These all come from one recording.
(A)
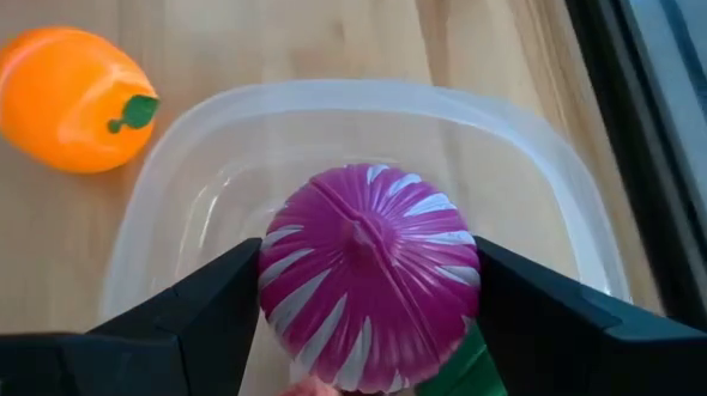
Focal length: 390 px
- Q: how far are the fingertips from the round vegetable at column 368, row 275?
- 29 millimeters.
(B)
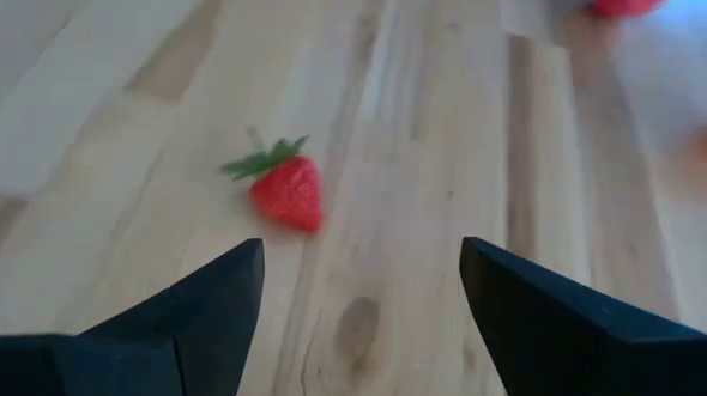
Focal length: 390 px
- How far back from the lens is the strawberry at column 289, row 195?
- 167 millimeters.
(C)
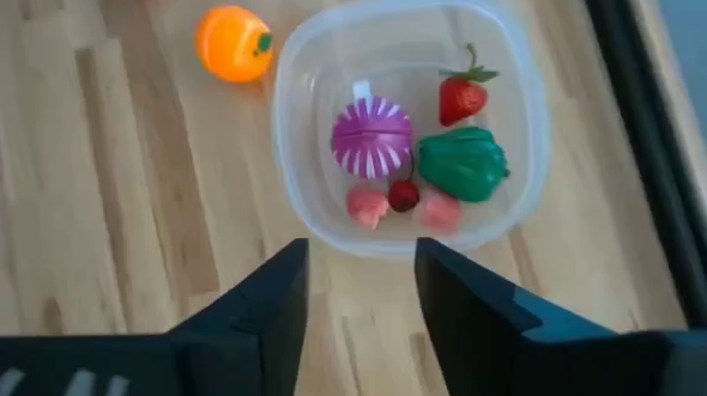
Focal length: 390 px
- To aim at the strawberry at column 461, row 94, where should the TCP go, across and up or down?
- Right by 73 millimeters; up by 24 millimeters.
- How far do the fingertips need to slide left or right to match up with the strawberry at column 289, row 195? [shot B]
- Left by 29 millimeters.
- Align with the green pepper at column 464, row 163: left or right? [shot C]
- Right.
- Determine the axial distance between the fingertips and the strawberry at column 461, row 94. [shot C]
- 166 millimeters.
